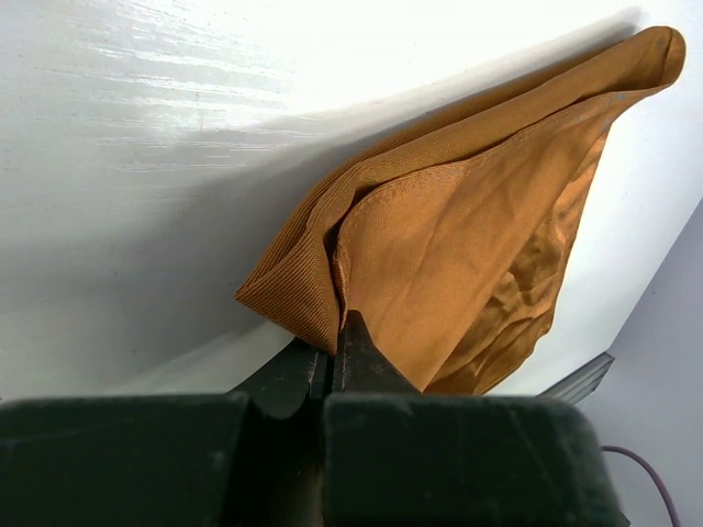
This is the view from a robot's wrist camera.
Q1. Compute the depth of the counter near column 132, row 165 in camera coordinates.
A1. Roughly 9.9 centimetres.

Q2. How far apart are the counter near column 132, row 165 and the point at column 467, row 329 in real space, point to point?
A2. Roughly 19.4 centimetres.

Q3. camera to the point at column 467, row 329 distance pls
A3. Roughly 24.4 centimetres.

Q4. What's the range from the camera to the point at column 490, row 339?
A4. Roughly 26.9 centimetres.

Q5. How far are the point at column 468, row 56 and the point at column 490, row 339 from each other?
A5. Roughly 17.5 centimetres.

